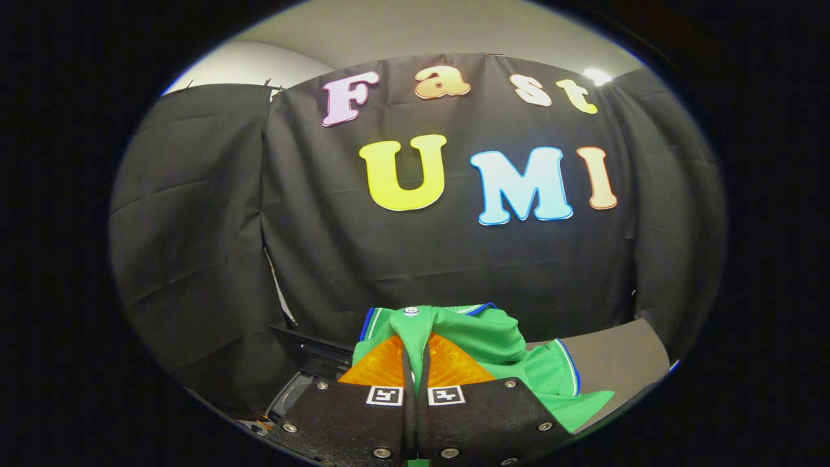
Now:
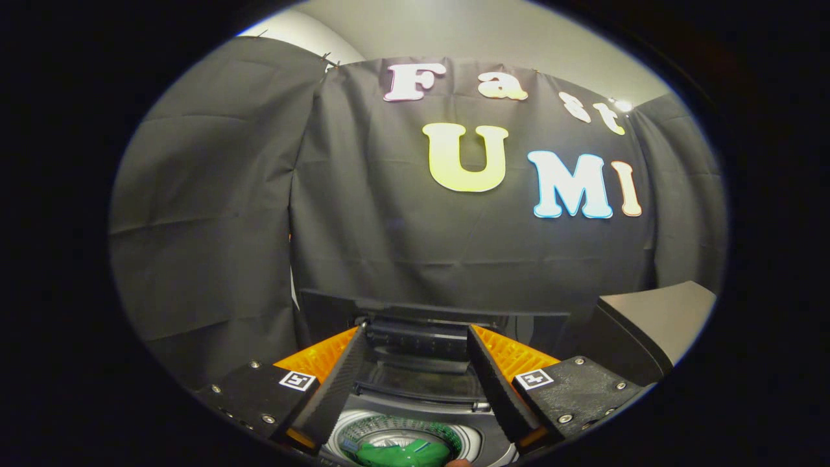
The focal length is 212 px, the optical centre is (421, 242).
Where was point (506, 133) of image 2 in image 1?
[443, 140]
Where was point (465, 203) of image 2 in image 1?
[408, 221]
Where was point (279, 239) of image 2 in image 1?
[263, 272]
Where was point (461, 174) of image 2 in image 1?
[400, 193]
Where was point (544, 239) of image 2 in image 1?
[492, 247]
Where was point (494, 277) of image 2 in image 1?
[444, 286]
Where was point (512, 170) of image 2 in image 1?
[454, 179]
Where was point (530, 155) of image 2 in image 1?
[474, 159]
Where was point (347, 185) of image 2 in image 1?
[303, 219]
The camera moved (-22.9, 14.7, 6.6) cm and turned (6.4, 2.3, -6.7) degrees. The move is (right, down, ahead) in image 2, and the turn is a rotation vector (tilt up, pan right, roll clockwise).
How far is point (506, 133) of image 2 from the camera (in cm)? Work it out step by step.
Same point in image 1: (443, 140)
Lens distortion: too large to triangulate
Estimated depth ≈ 68.4 cm
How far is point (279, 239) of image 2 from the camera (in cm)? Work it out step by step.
Same point in image 1: (263, 272)
Lens distortion: too large to triangulate
Estimated depth ≈ 58.4 cm
